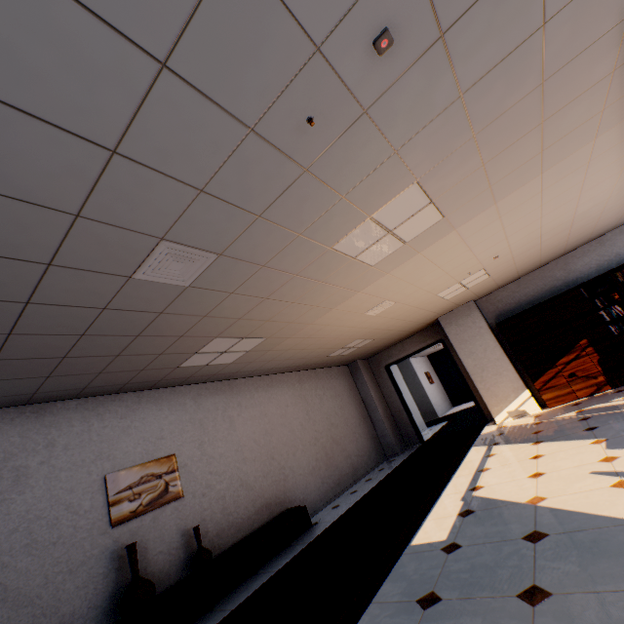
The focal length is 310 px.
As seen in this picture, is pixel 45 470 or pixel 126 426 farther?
pixel 126 426

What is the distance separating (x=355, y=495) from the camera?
6.47 m

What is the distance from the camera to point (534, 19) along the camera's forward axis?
1.76m

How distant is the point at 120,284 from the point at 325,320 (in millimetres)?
3260

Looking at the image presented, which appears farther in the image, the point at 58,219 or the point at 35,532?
the point at 35,532

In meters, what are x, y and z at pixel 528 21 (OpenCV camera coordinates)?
(1.22, -1.64, 1.76)

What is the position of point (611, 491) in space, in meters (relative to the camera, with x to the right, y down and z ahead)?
(2.71, 1.63, 2.82)

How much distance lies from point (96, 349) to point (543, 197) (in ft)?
18.4

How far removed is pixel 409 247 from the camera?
385cm

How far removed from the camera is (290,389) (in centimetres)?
761

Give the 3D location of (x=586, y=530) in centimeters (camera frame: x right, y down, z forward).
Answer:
(214, 171, 244)

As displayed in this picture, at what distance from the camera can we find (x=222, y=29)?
4.23 feet

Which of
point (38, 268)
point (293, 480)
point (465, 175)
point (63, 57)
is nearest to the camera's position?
point (63, 57)

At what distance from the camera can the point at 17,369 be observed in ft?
9.96

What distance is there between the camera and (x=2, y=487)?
338 cm

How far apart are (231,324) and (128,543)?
304 centimetres

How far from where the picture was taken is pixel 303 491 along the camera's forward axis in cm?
636

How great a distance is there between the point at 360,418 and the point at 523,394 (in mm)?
4217

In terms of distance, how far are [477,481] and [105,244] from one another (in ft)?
17.3

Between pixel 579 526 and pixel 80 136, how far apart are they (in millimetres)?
4264

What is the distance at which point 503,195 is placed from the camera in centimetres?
355

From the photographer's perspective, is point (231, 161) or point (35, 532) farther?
point (35, 532)

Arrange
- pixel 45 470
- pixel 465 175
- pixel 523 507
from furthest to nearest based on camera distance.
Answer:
1. pixel 45 470
2. pixel 523 507
3. pixel 465 175
